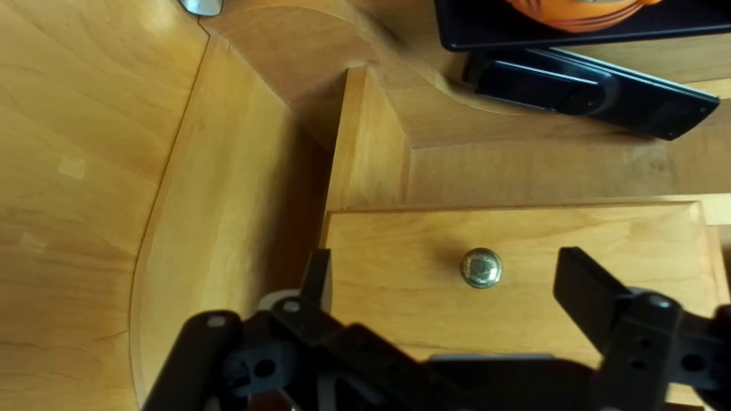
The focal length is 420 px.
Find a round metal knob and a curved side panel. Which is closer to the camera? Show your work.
Round metal knob: at (481, 269), depth: about 21.6 cm
Curved side panel: at (188, 239), depth: about 29.7 cm
Comparison: 21.6 < 29.7
Closer to the camera: round metal knob
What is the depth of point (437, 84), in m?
0.354
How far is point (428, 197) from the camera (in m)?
0.425
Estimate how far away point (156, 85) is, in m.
0.288
